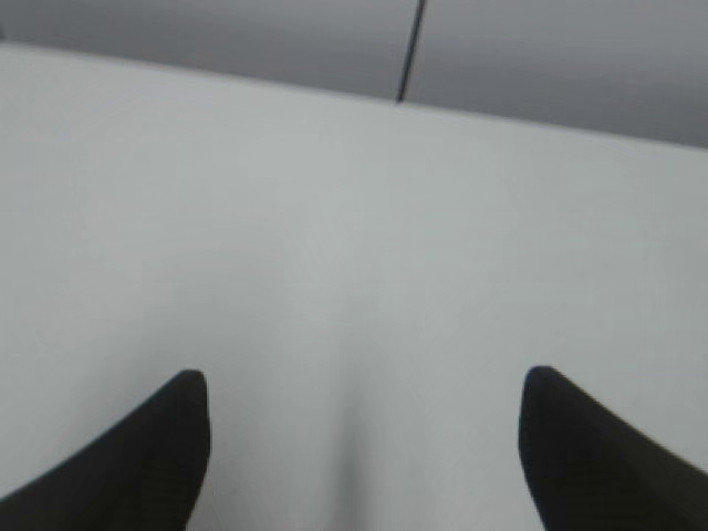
> Seen from the camera, which is farther off, point (291,478) or point (346,117)?
a: point (291,478)
b: point (346,117)
b
> How far is point (506,268) from where the picture was taken?
a: 12.8 inches
b: 27.9 inches
c: 60.9 inches
a
> Calculate the distance from point (280,496) to point (509,227).
a: 3.8 inches
b: 8.3 inches
c: 18.1 inches
b
> From where this photo was taken, how far away is point (35,89)?
a: 7.6 inches
b: 14.2 inches
b
> Which lies at a shorter distance from the camera: point (280,496) or point (509,227)?
a: point (280,496)
b: point (509,227)
a
